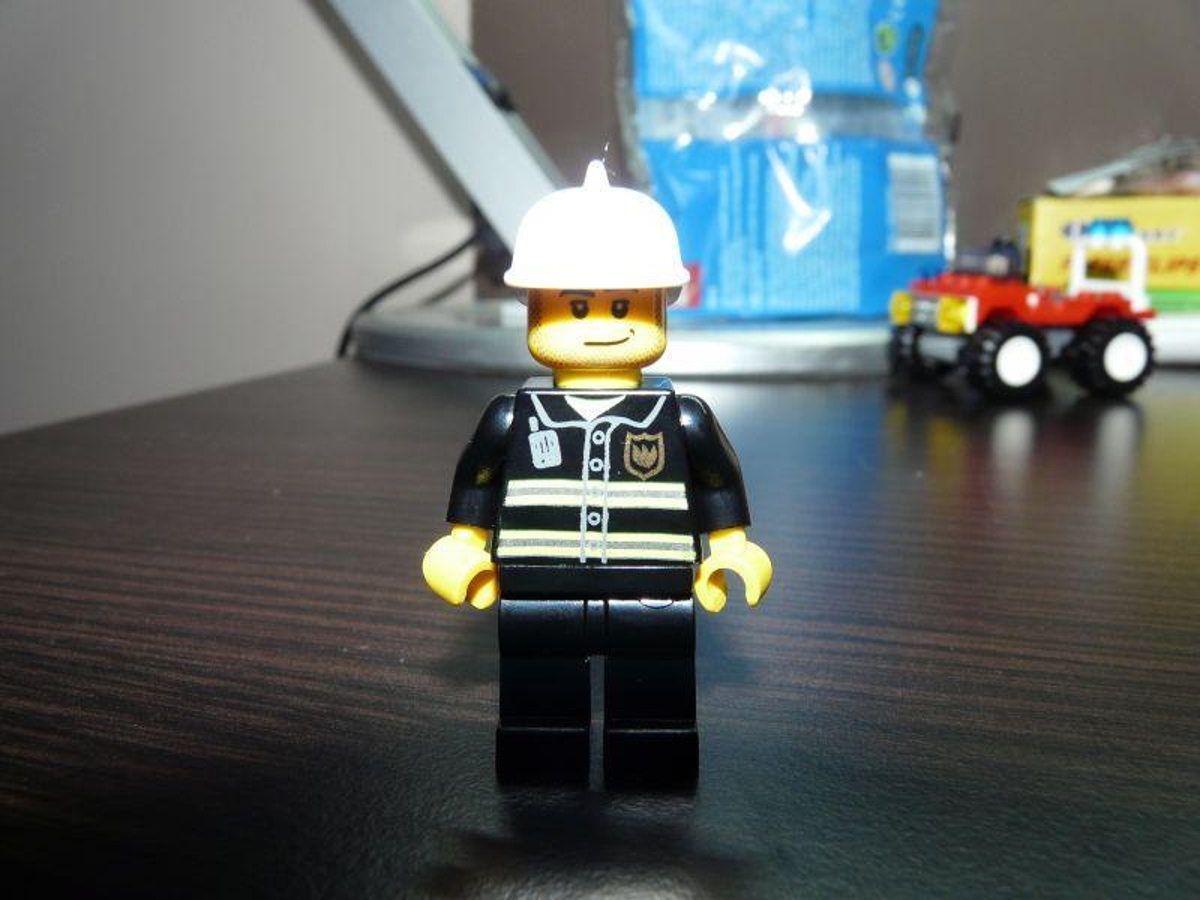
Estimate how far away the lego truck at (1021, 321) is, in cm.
29.4
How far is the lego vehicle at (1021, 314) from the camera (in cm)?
29.4
